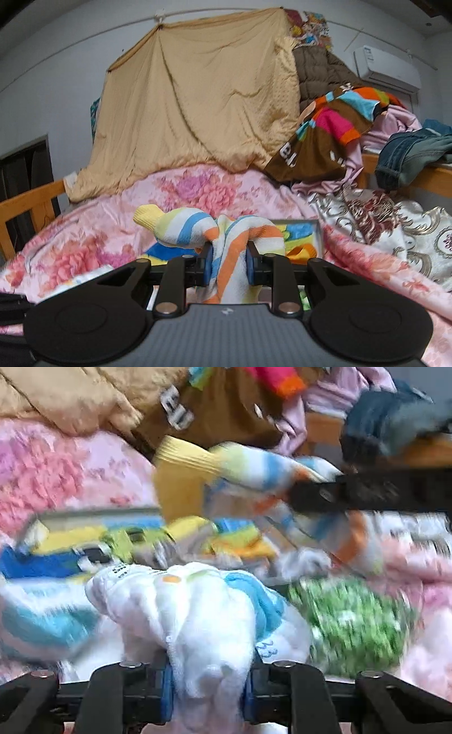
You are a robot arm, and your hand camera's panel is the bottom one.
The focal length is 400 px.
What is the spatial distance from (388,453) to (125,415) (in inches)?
21.59

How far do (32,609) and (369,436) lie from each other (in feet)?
1.904

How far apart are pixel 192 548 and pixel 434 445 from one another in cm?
46.2

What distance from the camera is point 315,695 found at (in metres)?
0.085

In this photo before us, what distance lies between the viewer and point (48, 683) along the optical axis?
0.088m

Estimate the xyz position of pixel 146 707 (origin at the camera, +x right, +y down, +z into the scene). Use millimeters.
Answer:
(-20, 39, 94)

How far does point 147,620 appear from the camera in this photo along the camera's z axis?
12.4cm

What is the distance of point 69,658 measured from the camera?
254mm

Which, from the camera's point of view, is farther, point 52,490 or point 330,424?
point 330,424

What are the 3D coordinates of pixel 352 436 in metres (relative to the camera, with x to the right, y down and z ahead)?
(0.215, -0.191, 0.639)

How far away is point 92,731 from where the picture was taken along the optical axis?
0.068 m

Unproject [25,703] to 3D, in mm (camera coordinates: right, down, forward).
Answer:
(-44, 34, 76)

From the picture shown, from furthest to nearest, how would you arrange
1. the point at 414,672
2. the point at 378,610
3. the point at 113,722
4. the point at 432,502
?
the point at 378,610 → the point at 414,672 → the point at 432,502 → the point at 113,722

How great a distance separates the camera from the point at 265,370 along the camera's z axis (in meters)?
0.762

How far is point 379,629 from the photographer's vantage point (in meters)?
0.335

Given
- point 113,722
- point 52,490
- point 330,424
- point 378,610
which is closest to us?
point 113,722

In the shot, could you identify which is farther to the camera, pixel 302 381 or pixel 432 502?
pixel 302 381

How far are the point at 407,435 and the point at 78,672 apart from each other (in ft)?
1.946

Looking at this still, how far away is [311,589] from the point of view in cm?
38.6

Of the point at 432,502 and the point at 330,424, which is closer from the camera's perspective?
the point at 432,502

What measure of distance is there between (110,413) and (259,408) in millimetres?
324

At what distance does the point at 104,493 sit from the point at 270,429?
0.333 metres

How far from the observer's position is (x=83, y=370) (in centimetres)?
93.7
